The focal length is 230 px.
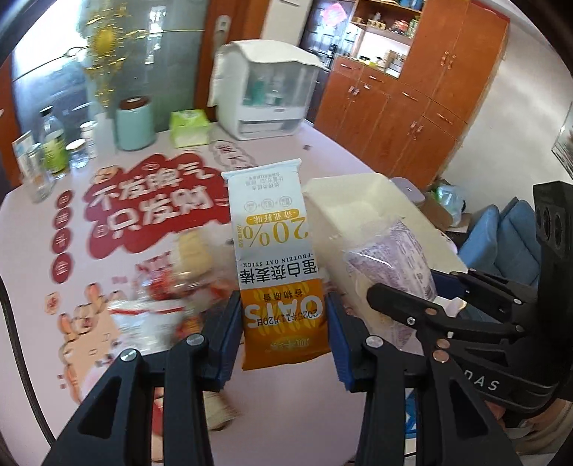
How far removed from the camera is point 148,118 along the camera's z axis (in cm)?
46.8

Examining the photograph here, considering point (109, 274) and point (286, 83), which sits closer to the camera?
point (109, 274)

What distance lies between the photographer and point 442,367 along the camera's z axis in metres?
0.056

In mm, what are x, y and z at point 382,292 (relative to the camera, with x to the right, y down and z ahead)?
(56, 34, 121)

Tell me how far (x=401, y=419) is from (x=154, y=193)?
0.494 metres

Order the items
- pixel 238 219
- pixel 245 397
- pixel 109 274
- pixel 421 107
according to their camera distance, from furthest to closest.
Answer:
pixel 421 107
pixel 109 274
pixel 245 397
pixel 238 219

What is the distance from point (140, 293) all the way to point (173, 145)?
0.432m

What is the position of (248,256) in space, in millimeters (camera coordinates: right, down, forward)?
(-19, 12, 110)

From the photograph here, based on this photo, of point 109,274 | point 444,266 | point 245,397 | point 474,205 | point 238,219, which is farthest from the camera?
point 474,205

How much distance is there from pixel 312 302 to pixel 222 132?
0.668 metres

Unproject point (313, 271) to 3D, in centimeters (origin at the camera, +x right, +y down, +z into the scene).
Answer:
(1.4, 1.9, 11.3)

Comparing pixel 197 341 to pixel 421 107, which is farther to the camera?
pixel 421 107

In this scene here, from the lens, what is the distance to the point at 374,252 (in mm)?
129

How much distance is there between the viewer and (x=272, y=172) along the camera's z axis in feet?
0.423

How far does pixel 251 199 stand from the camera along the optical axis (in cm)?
12.2

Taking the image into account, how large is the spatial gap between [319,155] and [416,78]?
1.496 meters

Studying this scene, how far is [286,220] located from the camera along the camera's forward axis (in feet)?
0.392

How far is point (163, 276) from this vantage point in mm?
274

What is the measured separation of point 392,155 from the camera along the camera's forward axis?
1772 millimetres

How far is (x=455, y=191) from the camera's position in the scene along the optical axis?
4.694 feet

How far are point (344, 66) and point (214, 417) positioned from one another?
2460 millimetres

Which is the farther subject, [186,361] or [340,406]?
[340,406]

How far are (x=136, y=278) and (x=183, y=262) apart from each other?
9.1 centimetres
